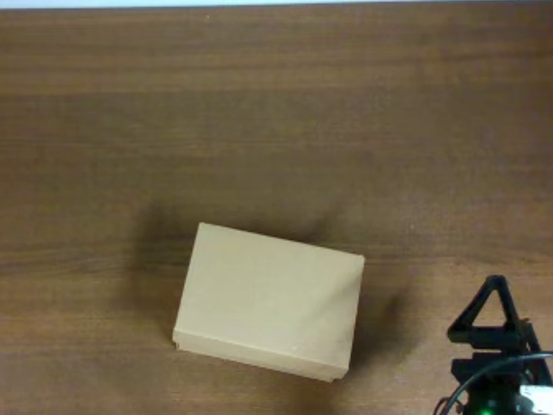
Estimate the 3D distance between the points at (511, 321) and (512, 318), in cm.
0.4
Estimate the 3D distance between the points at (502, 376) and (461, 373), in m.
0.036
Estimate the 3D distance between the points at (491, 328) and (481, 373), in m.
0.042
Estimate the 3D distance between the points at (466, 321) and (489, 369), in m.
0.050
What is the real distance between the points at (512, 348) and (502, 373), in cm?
2.4
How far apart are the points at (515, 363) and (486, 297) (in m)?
0.075
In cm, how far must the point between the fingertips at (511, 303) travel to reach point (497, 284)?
5.3
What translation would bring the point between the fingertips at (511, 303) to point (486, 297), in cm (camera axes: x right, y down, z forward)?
-4.1, -1.0, -3.9
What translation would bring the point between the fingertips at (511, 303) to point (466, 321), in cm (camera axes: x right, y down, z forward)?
-6.5, 1.3, -5.2
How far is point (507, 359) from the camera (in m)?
0.678
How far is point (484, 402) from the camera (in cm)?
69.2
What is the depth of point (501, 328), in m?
0.688
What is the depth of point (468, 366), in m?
0.696
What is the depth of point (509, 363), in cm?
67.6
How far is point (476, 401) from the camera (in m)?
0.700
